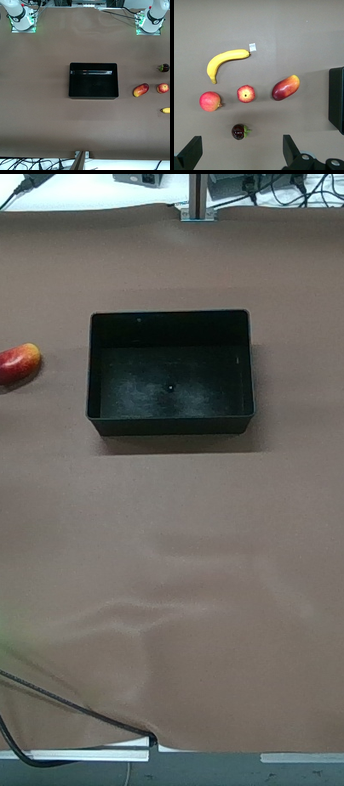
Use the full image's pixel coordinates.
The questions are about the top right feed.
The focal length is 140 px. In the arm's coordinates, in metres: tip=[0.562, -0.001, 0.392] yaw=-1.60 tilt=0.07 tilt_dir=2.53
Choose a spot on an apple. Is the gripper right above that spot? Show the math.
Apple: at (246, 94)
Spot straight below the gripper: (252, 89)
Gap right in the picture ≈ -0.023 m
Gap up in the picture ≈ -0.013 m
Picture right, in the arm's axes = (cos(yaw), sin(yaw)) = (cos(-1.60), sin(-1.60)) = (-0.029, -1.000)
Picture up, in the arm's axes = (-sin(yaw), cos(yaw)) = (1.000, -0.029)
Move = gap right × picture right + gap up × picture up = -0.023 × (-0.029, -1.000) + (-0.013) × (1.000, -0.029) = (-0.012, 0.023) m
Target = tip + move = (0.562, -0.001) + (-0.012, 0.023) = (0.550, 0.022) m
Distance to move = √((-0.012)² + 0.023²) = 0.026 m
Lined up (within 0.02 m)? 0.026 ≥ 0.02, so no
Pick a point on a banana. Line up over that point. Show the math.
Banana: at (226, 60)
Spot straight below the gripper: (252, 89)
Gap right in the picture ≈ -0.099 m
Gap up in the picture ≈ 0.110 m
Picture right, in the arm's axes = (cos(yaw), sin(yaw)) = (cos(-1.60), sin(-1.60)) = (-0.029, -1.000)
Picture up, in the arm's axes = (-sin(yaw), cos(yaw)) = (1.000, -0.029)
Move = gap right × picture right + gap up × picture up = -0.099 × (-0.029, -1.000) + 0.110 × (1.000, -0.029) = (0.113, 0.096) m
Target = tip + move = (0.562, -0.001) + (0.113, 0.096) = (0.675, 0.095) m
Distance to move = √(0.113² + 0.096²) = 0.148 m
Lined up before moving (within 0.02 m)? 0.148 ≥ 0.02, so no
